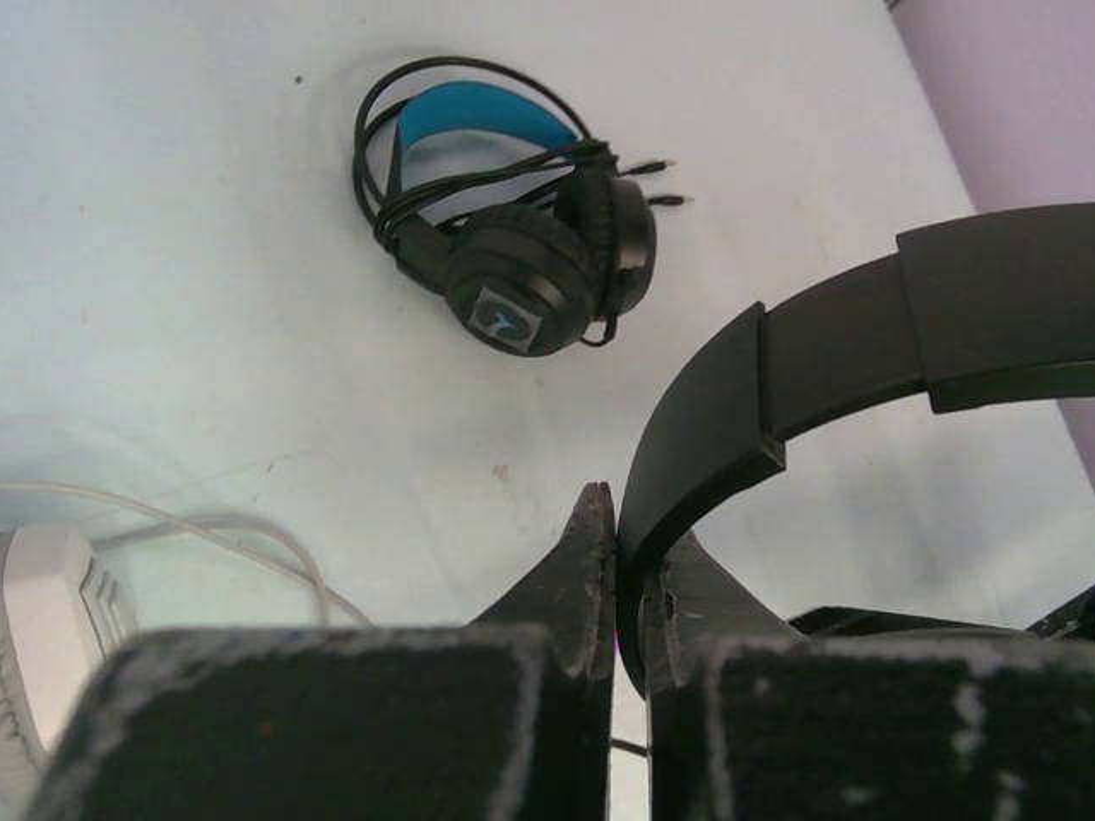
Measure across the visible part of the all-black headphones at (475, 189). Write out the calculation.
True size ≈ 23.9 cm
Opposite edges: (358, 115), (642, 295)
Size in the image = √((642 − 358)² + (295 − 115)²) = 336 px
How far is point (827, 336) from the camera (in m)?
0.085
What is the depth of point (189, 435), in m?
0.411
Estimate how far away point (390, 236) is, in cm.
45.4
